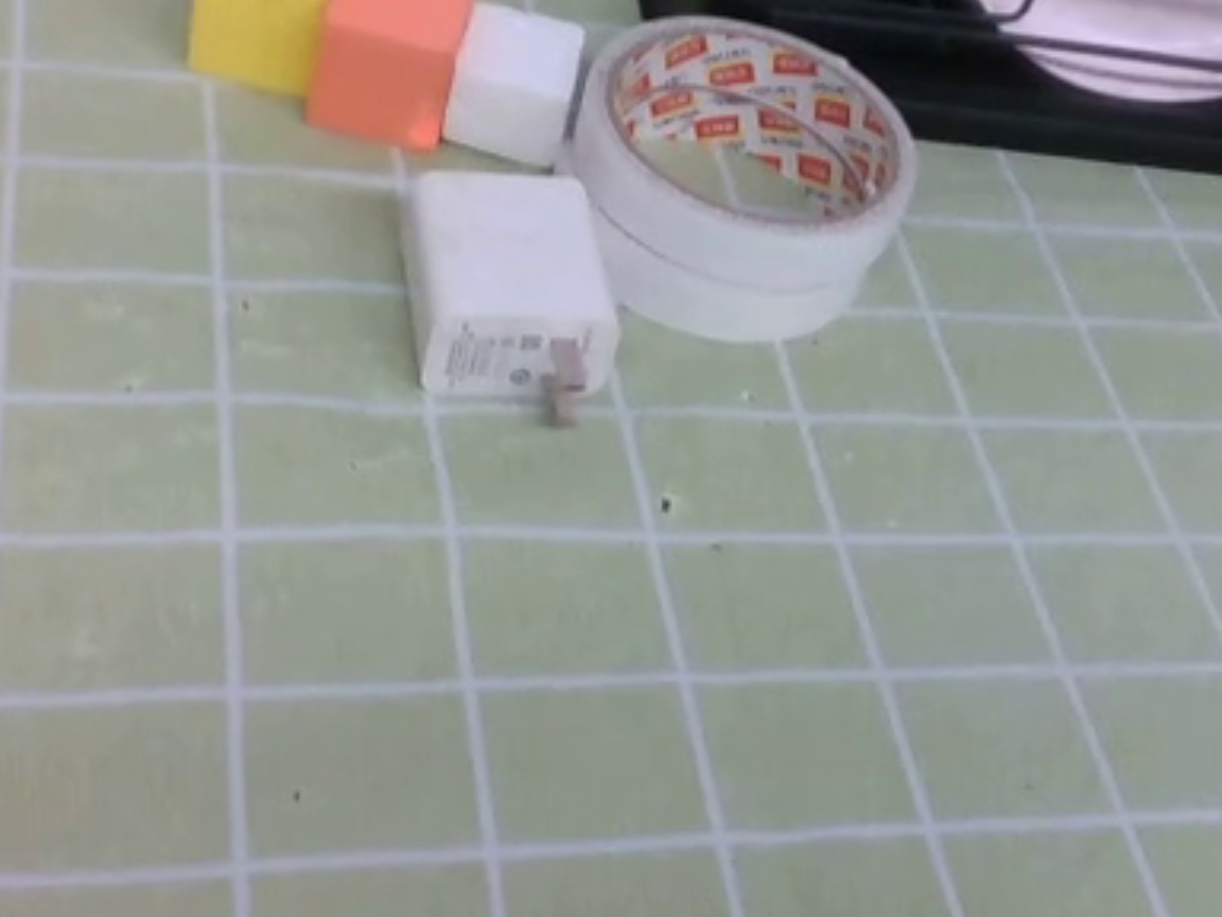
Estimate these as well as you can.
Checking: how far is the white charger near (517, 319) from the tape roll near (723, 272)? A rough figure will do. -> roughly 0.06 m
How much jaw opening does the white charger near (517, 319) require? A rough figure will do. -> roughly 0.05 m
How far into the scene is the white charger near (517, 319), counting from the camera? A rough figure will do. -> roughly 0.45 m
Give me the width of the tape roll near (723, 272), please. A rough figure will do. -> roughly 0.09 m
